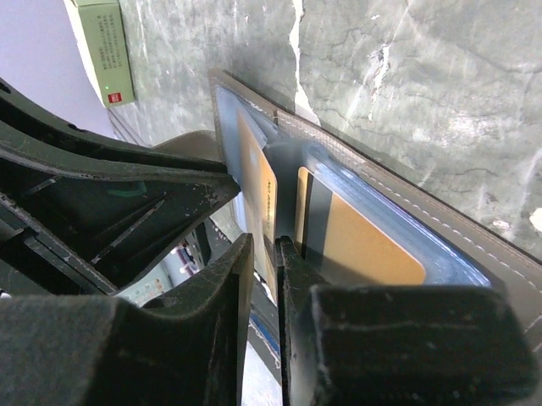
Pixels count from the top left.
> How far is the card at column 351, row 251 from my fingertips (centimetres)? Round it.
approx. 4 centimetres
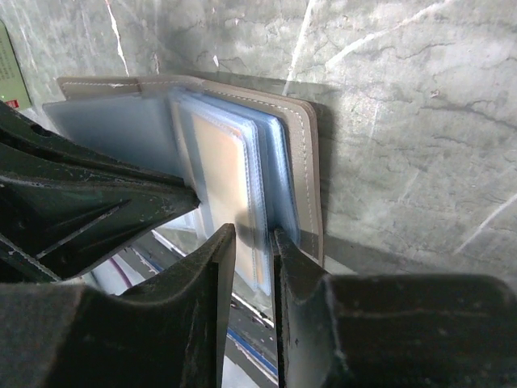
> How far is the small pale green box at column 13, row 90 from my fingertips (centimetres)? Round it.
approx. 39 centimetres
